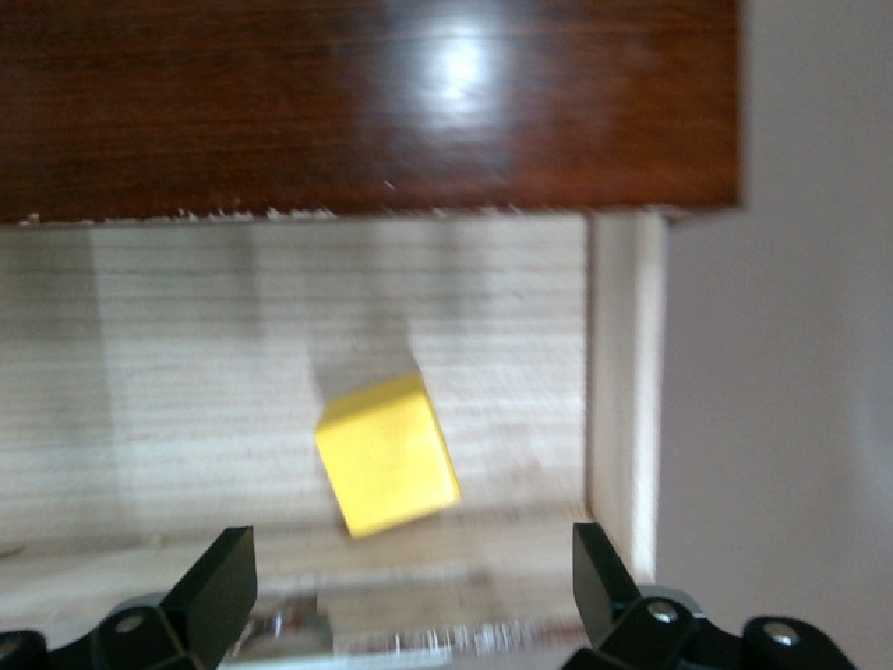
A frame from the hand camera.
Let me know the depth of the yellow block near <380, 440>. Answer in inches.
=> 9.4
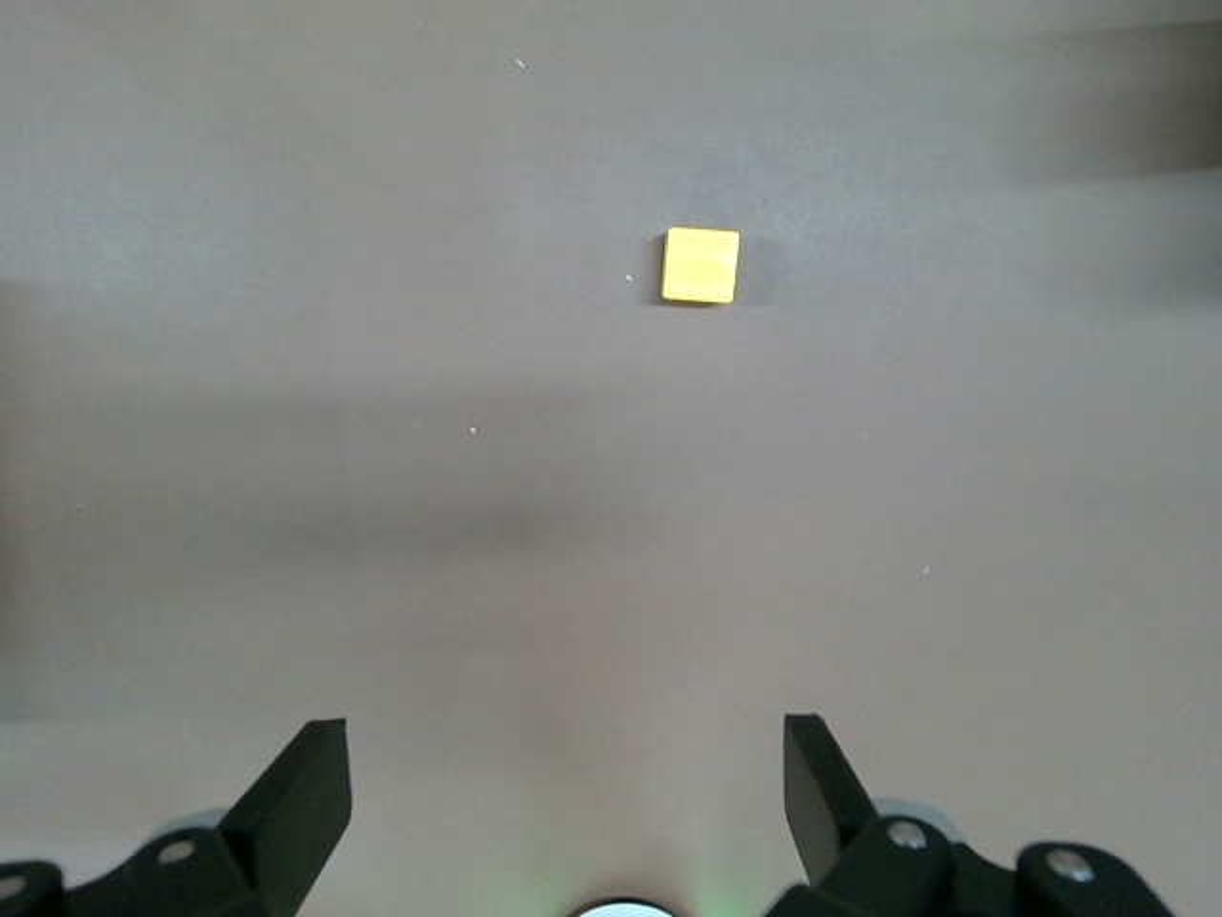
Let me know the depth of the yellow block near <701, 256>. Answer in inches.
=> 20.6
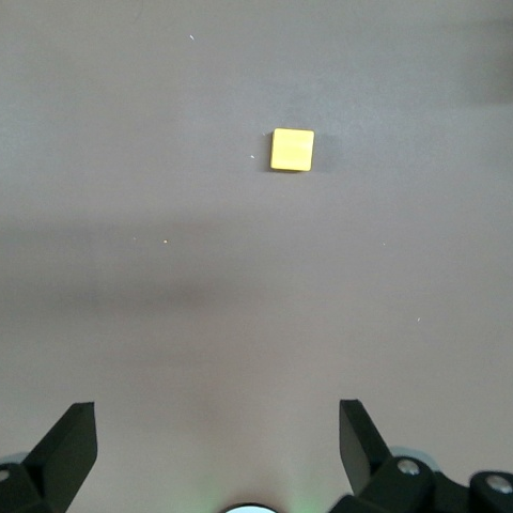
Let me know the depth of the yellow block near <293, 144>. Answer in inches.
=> 20.7
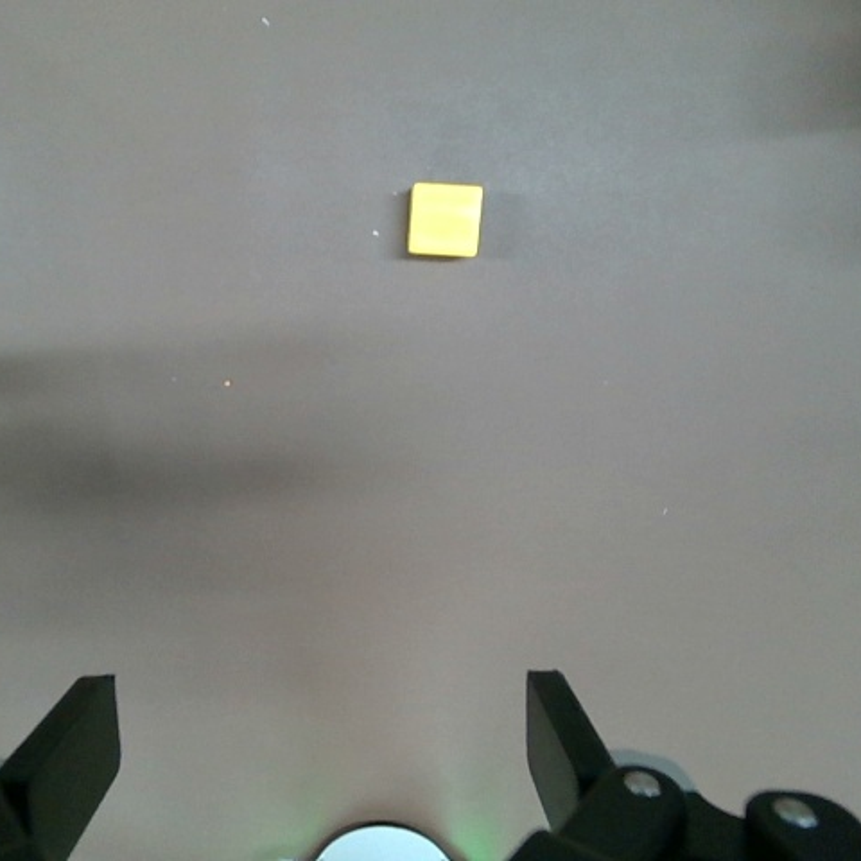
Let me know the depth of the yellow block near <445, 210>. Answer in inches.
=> 19.8
